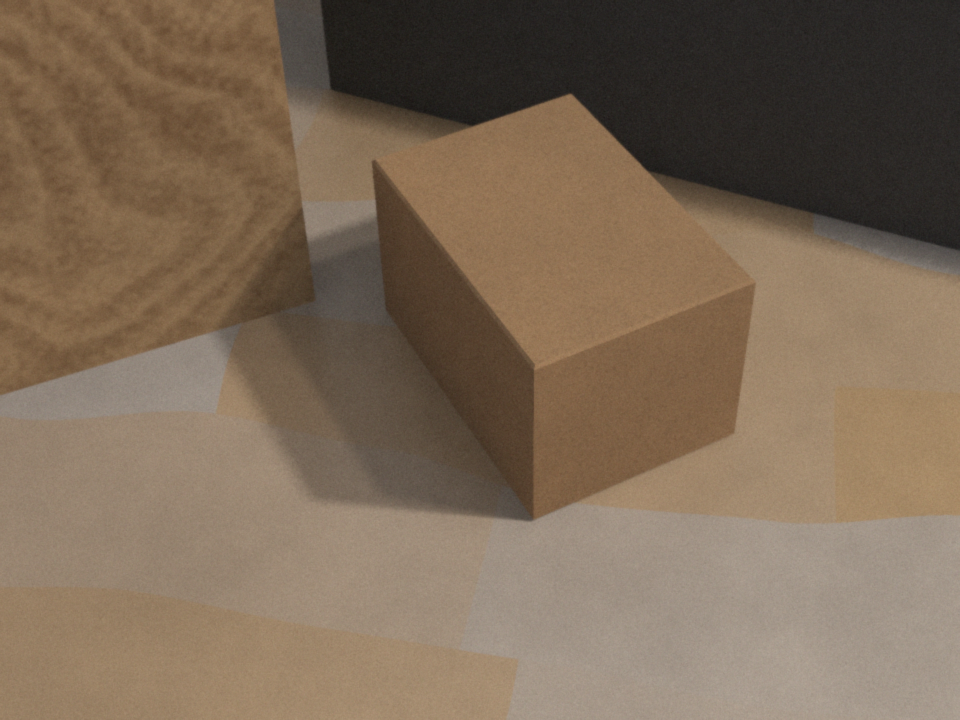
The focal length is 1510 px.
- how far away is the surface at (x=45, y=41) from the camera in this shot
Round it.
- Approx. 0.37 meters
- How much distance separates the camera from the surface at (x=302, y=106)? Round it.
- Approx. 0.53 meters
- depth from camera for the surface at (x=623, y=52)
Round it.
- Approx. 0.47 meters
- Is the box seen at (x=561, y=300) at less than 0.2 meters from the camera? Write 1 for yes and 0 for no.
- 0
